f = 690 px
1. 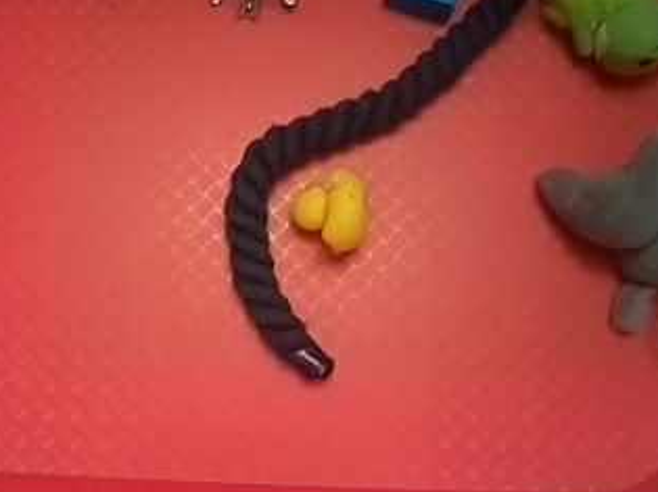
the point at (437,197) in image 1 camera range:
32.1 centimetres
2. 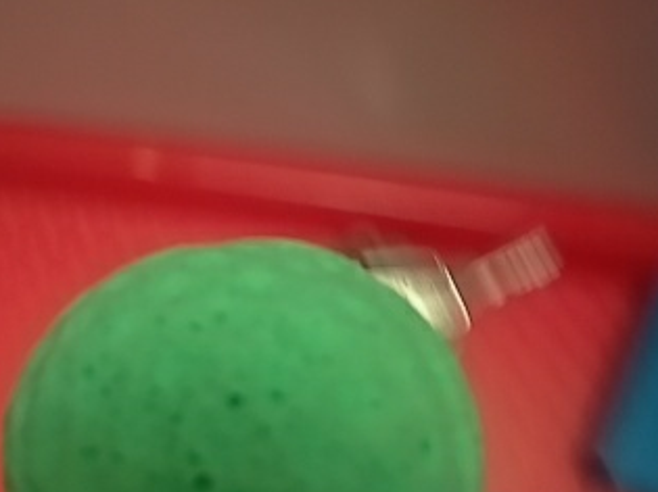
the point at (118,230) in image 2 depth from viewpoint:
20.8 centimetres
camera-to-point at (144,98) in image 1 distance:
31.3 centimetres
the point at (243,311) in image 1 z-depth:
29.9 centimetres
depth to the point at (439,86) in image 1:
32.6 centimetres
